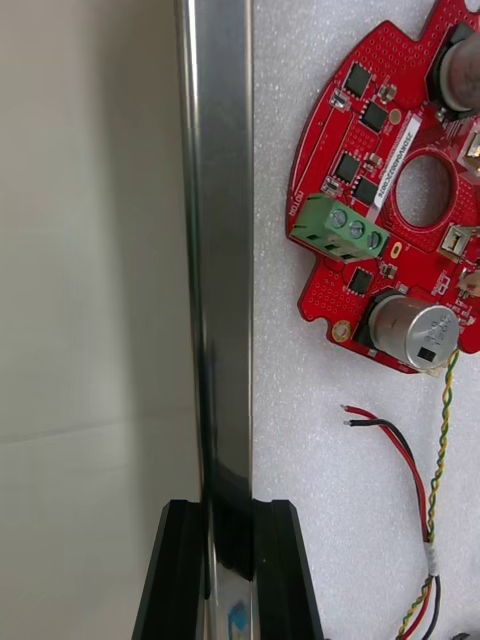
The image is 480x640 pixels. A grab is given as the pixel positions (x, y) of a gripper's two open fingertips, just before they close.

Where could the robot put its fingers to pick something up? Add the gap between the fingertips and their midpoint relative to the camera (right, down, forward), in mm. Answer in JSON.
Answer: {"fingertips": [[310, 281], [361, 180]], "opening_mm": 36, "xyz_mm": [35, -29, 132]}

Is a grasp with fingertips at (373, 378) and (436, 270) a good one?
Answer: Yes

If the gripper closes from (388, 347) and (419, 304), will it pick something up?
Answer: No

